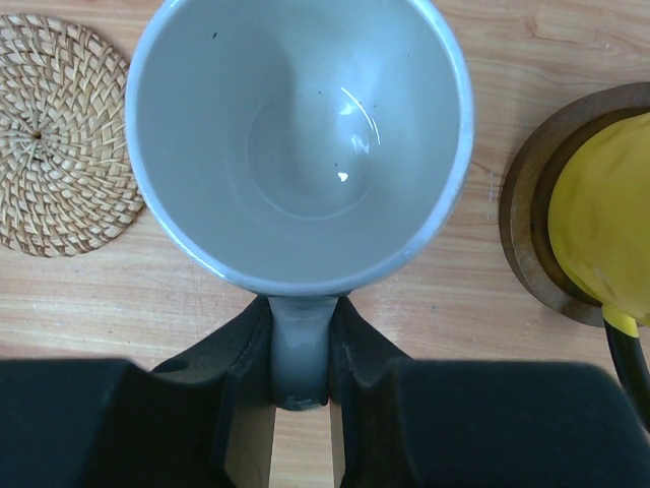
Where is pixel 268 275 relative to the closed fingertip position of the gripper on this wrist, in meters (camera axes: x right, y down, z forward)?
(-0.007, -0.011, -0.051)

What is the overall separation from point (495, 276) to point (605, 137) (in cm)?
7.4

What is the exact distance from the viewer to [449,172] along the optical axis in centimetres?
9.1

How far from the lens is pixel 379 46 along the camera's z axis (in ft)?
0.362

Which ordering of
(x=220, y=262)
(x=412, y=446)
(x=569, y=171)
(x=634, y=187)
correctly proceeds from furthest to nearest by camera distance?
(x=569, y=171), (x=634, y=187), (x=220, y=262), (x=412, y=446)

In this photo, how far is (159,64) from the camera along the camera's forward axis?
0.306 ft

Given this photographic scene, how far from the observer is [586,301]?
18.0 cm

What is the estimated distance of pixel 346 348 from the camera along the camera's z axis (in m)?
0.086

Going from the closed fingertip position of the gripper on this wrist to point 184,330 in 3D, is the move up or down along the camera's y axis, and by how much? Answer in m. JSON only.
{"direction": "down", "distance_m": 0.025}

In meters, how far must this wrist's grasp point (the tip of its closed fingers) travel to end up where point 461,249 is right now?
0.084

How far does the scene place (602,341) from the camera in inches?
7.67

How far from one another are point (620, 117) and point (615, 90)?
0.012m

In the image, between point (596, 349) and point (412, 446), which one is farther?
point (596, 349)

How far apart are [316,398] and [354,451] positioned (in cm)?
4.8

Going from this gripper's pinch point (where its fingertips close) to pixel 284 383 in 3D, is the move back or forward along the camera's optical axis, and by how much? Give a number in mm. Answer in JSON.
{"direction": "back", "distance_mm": 39}

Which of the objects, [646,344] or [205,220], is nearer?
[205,220]

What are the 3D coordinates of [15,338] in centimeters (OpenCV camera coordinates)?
(-15.6, 4.9, 19.9)

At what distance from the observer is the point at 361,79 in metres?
0.126

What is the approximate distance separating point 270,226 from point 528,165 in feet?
0.391

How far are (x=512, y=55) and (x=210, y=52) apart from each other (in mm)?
136

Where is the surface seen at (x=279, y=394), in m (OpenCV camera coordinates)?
(-0.012, 0.043, 0.111)

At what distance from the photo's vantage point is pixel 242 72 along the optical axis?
11.9 cm

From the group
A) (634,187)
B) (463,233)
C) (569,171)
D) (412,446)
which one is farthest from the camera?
(463,233)

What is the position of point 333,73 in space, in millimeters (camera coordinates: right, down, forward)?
(4, -54, 128)

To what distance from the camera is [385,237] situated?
0.341 ft

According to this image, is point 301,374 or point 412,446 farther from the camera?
point 301,374

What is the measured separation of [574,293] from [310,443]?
0.491ft
